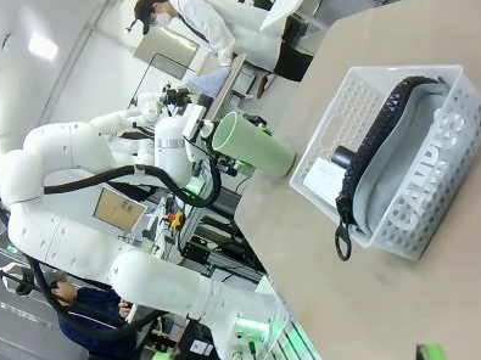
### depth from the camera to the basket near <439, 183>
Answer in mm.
~431mm

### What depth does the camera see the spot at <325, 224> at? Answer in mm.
~685mm

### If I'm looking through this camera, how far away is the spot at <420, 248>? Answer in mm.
~444mm

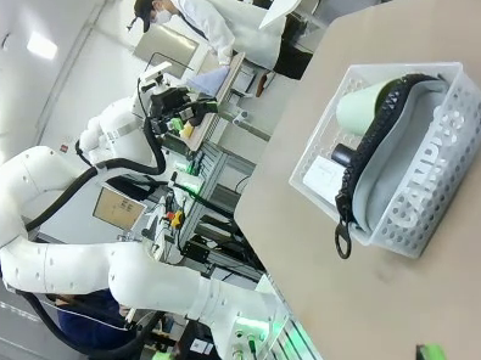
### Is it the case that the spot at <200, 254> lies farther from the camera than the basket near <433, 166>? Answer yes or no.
yes

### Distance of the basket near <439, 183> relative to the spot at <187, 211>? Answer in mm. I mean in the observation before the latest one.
~1968mm

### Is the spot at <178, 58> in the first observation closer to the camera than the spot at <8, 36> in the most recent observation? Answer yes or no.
no

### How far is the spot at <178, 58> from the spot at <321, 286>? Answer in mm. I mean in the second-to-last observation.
~5218mm

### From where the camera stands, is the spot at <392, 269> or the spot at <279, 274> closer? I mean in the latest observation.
the spot at <392, 269>

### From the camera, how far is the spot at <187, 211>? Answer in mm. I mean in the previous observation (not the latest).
~2329mm

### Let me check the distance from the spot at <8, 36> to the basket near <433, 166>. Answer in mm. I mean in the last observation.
~3620mm

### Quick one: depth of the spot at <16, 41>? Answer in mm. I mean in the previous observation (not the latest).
~3324mm

